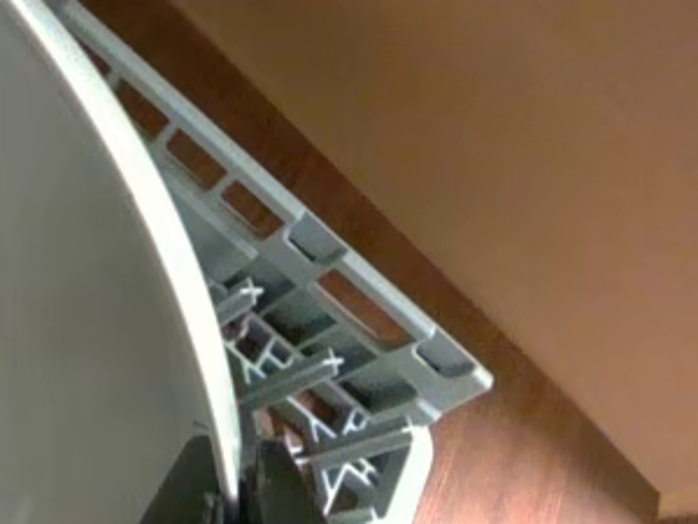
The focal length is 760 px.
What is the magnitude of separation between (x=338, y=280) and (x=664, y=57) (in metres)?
0.20

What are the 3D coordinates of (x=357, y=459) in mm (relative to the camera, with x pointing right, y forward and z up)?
(2, 453, -113)

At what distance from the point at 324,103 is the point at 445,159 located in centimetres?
9.3

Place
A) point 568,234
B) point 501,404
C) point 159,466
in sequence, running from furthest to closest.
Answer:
point 501,404 → point 568,234 → point 159,466

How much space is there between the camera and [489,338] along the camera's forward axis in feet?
1.98

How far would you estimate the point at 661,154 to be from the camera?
0.43m

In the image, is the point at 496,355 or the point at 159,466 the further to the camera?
the point at 496,355

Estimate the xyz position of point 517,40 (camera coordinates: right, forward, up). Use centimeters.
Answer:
(9.0, 42.5, 12.2)

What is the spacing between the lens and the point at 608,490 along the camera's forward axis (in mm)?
617

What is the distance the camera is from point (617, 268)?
0.50 meters

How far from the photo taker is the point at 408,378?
1.461 feet

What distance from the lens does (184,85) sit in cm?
51.7

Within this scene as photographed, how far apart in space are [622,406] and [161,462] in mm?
527

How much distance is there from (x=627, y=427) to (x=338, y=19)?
0.36 metres

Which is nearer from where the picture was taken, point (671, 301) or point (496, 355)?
point (671, 301)

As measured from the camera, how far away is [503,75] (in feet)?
1.46

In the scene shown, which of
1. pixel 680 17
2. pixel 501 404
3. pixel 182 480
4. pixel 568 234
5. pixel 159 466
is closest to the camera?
pixel 182 480

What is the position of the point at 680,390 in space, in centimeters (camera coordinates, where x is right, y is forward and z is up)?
(21.5, 54.9, -8.3)

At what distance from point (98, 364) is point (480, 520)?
1.504 feet

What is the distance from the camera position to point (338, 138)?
54.6 cm

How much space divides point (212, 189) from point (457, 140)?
0.562 ft

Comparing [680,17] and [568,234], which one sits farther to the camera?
[568,234]

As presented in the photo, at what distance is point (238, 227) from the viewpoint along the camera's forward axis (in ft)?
1.39
